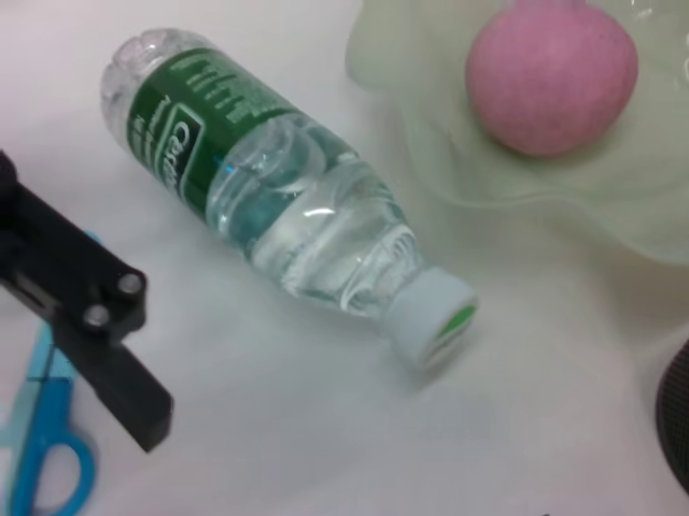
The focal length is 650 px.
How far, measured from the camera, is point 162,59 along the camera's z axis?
25.6cm

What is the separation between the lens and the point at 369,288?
0.220 meters

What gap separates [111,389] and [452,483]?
0.126 m

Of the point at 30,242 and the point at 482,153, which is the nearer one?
the point at 30,242

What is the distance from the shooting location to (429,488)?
222 millimetres

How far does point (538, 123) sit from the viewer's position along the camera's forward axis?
257 millimetres

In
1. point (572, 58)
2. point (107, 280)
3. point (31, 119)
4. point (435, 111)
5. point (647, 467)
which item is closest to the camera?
point (107, 280)

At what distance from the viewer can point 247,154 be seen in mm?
232

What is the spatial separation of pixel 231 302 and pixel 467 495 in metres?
0.117

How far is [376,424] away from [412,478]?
0.074ft

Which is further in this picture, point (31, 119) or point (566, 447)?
point (31, 119)

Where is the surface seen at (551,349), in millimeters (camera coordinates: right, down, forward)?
(74, 34, 243)

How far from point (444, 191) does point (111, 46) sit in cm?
20.3

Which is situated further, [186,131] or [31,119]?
[31,119]

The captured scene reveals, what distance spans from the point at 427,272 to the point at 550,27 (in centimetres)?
11.0

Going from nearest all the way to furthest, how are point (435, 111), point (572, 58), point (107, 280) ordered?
1. point (107, 280)
2. point (572, 58)
3. point (435, 111)

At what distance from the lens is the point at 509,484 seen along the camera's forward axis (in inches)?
8.66

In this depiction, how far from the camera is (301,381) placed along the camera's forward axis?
24.6 centimetres

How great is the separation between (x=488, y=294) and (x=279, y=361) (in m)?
0.086

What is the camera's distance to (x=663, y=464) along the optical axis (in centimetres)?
21.9

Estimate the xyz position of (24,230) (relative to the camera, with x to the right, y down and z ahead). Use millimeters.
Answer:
(-73, -6, 147)

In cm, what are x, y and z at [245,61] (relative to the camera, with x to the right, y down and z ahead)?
(-5.5, -10.3, 34.0)

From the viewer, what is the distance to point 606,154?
0.285 meters
